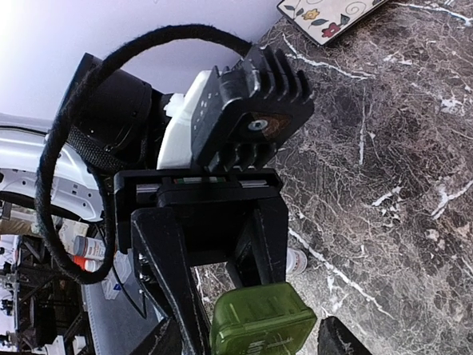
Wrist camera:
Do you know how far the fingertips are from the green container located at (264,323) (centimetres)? The distance separating the green container located at (264,323) from the fingertips is 0.8 centimetres.
